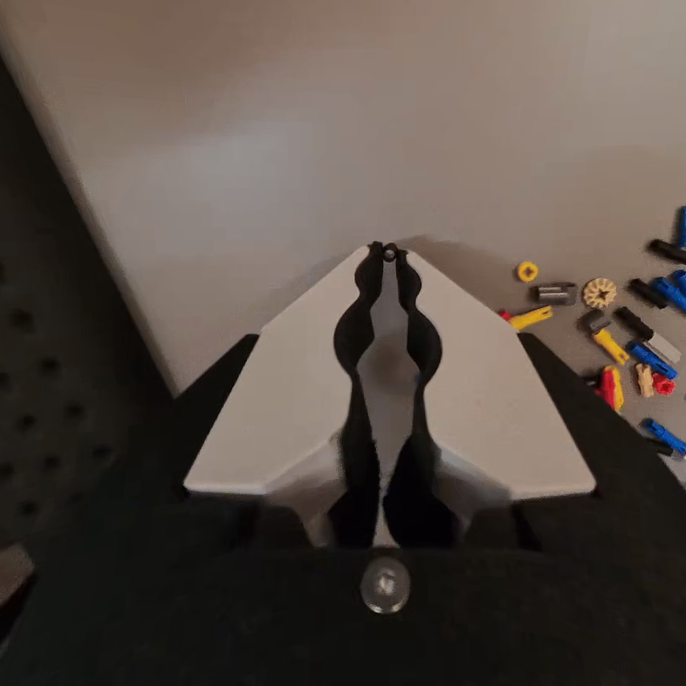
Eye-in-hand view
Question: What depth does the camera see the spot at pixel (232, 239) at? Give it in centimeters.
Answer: Around 17.4 centimeters.

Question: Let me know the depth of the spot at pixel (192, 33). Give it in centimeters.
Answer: Around 14.4 centimeters.

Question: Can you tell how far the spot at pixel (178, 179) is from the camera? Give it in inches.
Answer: Around 6.6 inches.

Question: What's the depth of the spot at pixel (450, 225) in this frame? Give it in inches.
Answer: Around 6.2 inches.

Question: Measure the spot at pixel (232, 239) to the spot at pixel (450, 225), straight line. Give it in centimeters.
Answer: Around 8.9 centimeters.

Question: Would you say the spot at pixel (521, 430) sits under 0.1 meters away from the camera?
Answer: Yes.

